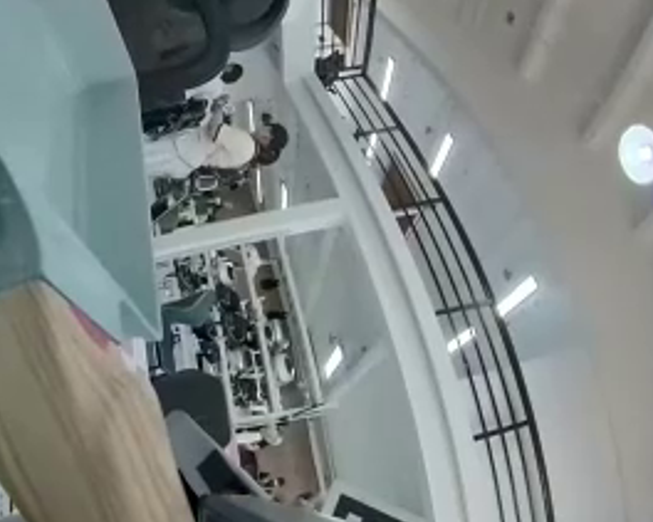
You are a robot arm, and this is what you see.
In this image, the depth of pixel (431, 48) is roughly 670 centimeters.
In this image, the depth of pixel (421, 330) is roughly 372 centimeters.
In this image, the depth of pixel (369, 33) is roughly 542 centimeters.
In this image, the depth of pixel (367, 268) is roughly 414 centimeters.
